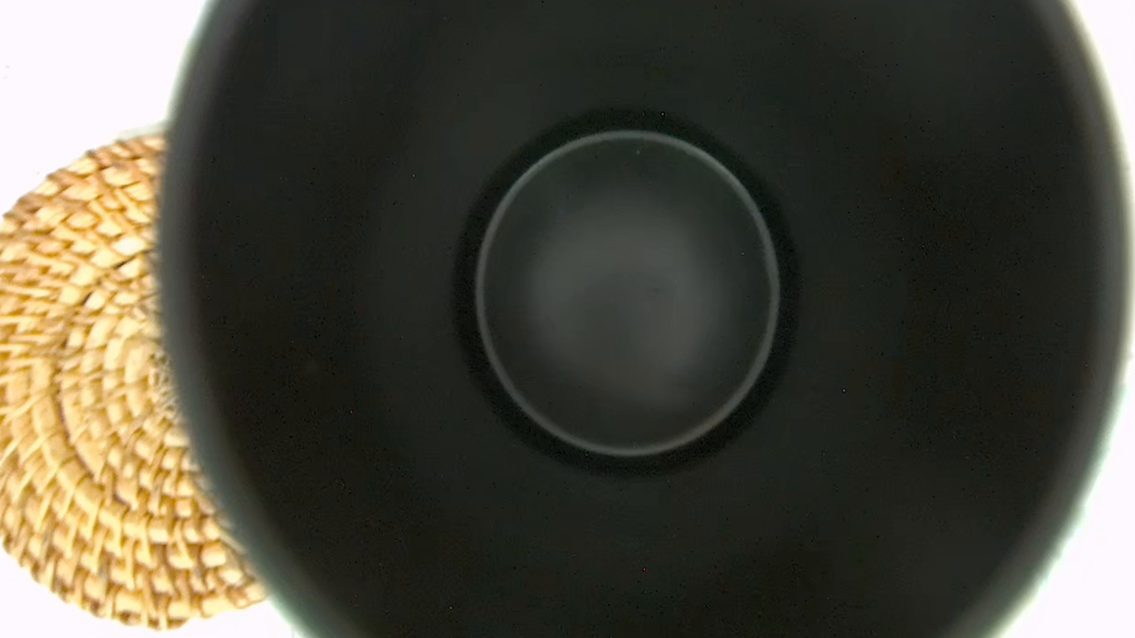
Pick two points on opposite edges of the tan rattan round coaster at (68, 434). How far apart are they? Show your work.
True size ≈ 9.7 cm
Edge pixels: (34, 190), (131, 623)
Size in pixels = √((131 − 34)² + (623 − 190)²) = 444 px
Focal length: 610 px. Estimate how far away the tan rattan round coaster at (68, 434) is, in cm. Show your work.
Distance from the camera = focal length × true size ÷ size in pixels = 610 × 9.7 ÷ 444 = 13.3 cm
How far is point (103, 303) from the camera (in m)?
0.145
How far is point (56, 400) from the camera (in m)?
0.144
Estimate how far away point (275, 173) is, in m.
0.059
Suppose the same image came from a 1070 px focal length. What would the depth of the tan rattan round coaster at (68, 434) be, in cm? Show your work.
Distance from the camera = focal length × true size ÷ size in pixels = 1070 × 9.7 ÷ 444 = 23.4 cm
